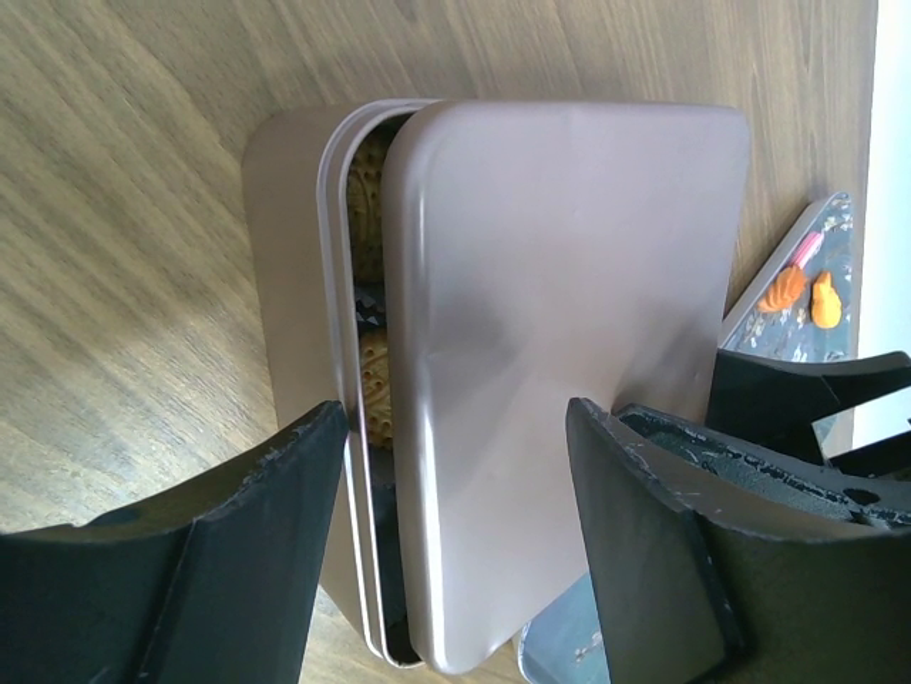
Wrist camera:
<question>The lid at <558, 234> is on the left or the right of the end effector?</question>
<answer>right</answer>
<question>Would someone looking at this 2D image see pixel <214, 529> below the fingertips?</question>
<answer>yes</answer>
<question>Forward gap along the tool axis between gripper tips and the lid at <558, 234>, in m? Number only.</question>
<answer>0.046</answer>
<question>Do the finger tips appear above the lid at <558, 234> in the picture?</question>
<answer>no</answer>
